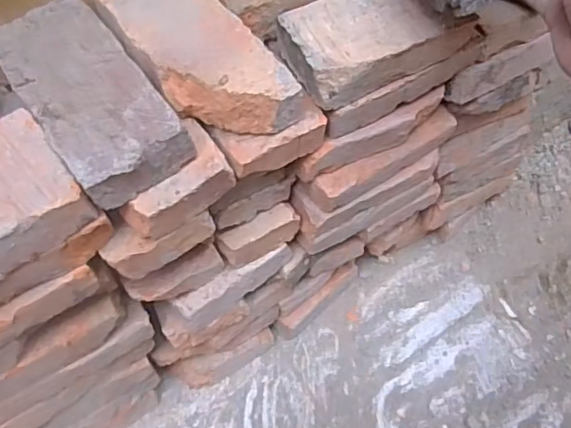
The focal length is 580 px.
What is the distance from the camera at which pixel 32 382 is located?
559 mm

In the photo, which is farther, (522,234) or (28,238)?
(522,234)

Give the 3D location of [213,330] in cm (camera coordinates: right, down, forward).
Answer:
(-7.5, 12.3, 64.3)

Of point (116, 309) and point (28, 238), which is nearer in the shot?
point (28, 238)

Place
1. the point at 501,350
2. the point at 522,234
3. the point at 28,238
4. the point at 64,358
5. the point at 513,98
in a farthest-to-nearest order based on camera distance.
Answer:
the point at 522,234 → the point at 501,350 → the point at 513,98 → the point at 64,358 → the point at 28,238

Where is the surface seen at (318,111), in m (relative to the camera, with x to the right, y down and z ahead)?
(0.030, -0.088, 0.489)

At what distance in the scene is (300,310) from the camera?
772 millimetres

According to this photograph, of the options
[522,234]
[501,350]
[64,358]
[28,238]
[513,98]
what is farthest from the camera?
[522,234]

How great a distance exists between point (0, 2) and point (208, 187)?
8.69 inches

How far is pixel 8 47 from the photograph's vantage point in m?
0.458

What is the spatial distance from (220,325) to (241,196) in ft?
0.589

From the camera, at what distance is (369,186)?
59.7cm

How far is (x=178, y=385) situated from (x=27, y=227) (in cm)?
43.2

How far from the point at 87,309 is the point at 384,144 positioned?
314mm

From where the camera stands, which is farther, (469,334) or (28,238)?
(469,334)

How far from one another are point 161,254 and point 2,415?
0.763ft

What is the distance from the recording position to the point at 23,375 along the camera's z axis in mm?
541

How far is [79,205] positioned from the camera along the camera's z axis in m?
0.414

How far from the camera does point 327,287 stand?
2.619 ft

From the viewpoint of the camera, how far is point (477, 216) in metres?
0.898

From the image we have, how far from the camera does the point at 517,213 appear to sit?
2.959ft

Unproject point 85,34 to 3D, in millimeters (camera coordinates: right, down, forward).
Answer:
(-157, -143, 462)

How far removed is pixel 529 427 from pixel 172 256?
52.9 cm
